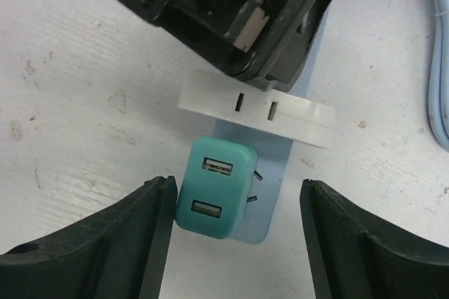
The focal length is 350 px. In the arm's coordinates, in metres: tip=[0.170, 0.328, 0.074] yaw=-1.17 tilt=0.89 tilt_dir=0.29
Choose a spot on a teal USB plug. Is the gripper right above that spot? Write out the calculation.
Teal USB plug: at (222, 160)
Spot straight below the gripper: (237, 184)
Gap right in the image ≈ -0.006 m
Gap up in the image ≈ 0.010 m
Image right, in the arm's axes = (cos(yaw), sin(yaw)) = (cos(-1.17), sin(-1.17)) = (0.390, -0.921)
Image up, in the arm's axes = (-sin(yaw), cos(yaw)) = (0.921, 0.390)
Move = gap right × image right + gap up × image up = -0.006 × (0.390, -0.921) + 0.010 × (0.921, 0.390) = (0.007, 0.009) m
New position = tip + move = (0.170, 0.328) + (0.007, 0.009) = (0.177, 0.337) m
Distance to move = √(0.007² + 0.009²) = 0.011 m
Lined up (within 0.02 m)? 0.011 < 0.02, so yes
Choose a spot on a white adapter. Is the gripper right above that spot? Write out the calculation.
White adapter: at (295, 118)
Spot straight below the gripper: (237, 184)
Gap right in the image ≈ 0.021 m
Gap up in the image ≈ 0.027 m
Image right, in the arm's axes = (cos(yaw), sin(yaw)) = (cos(-1.17), sin(-1.17)) = (0.390, -0.921)
Image up, in the arm's axes = (-sin(yaw), cos(yaw)) = (0.921, 0.390)
Move = gap right × image right + gap up × image up = 0.021 × (0.390, -0.921) + 0.027 × (0.921, 0.390) = (0.033, -0.009) m
New position = tip + move = (0.170, 0.328) + (0.033, -0.009) = (0.203, 0.319) m
Distance to move = √(0.033² + (-0.009)²) = 0.034 m
Lined up (within 0.02 m)? 0.034 ≥ 0.02, so no
